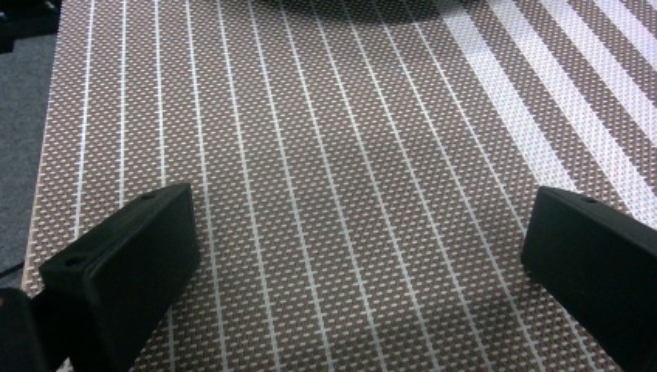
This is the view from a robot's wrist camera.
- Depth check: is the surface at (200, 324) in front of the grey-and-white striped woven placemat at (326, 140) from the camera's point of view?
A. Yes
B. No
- A. Yes
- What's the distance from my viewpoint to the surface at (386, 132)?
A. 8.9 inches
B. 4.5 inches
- B. 4.5 inches
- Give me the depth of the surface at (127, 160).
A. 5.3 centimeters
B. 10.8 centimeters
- B. 10.8 centimeters
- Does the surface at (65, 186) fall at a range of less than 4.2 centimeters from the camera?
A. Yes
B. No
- B. No
